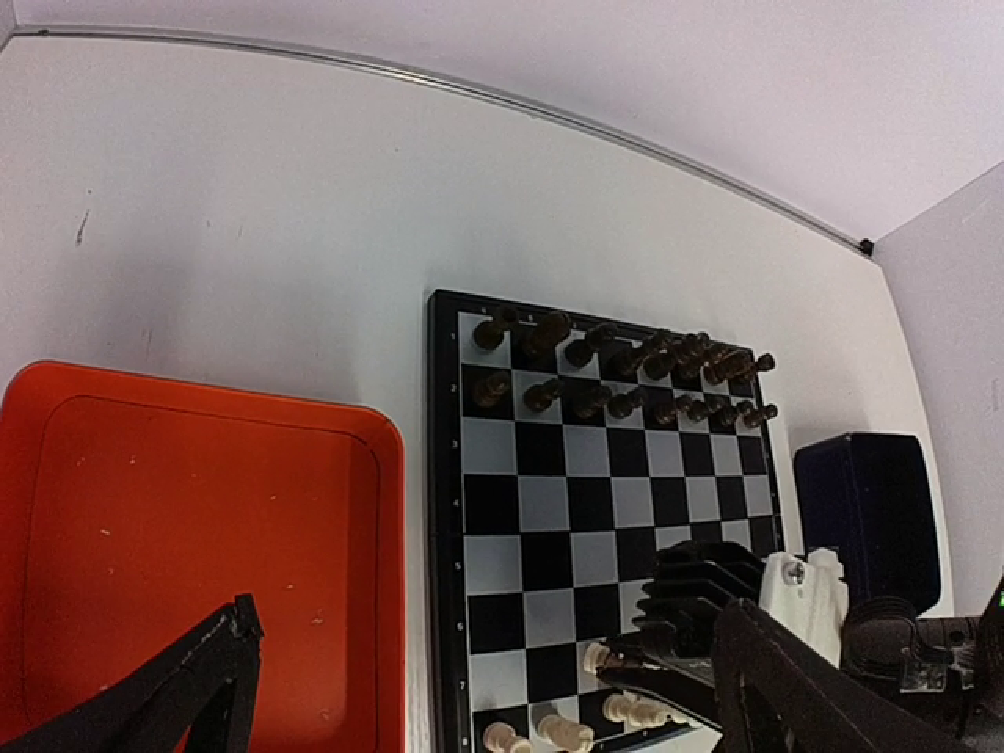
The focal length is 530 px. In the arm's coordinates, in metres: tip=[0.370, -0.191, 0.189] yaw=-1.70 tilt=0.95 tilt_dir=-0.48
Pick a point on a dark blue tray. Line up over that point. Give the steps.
Dark blue tray: at (860, 502)
Going straight down, the gripper lands at: (331, 607)
Error right in the picture ≈ 0.388 m
Error up in the picture ≈ 0.054 m
Picture right, in the arm's axes = (cos(yaw), sin(yaw)) = (cos(-1.70), sin(-1.70)) = (-0.129, -0.992)
Picture up, in the arm's axes = (-sin(yaw), cos(yaw)) = (0.992, -0.129)
Move = error right × picture right + error up × picture up = 0.388 × (-0.129, -0.992) + 0.054 × (0.992, -0.129) = (0.004, -0.392) m
Target = tip + move = (0.370, -0.191) + (0.004, -0.392) = (0.374, -0.583) m
Distance to move = √(0.004² + (-0.392)²) = 0.392 m
Lined up before moving (within 0.02 m)? 0.392 ≥ 0.02, so no
